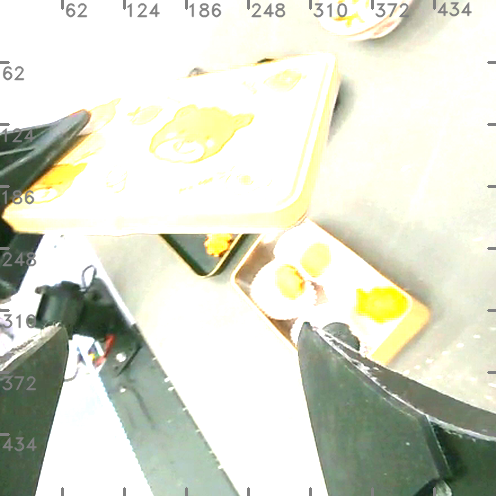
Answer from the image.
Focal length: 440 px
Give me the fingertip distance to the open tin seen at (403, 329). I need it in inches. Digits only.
12.7
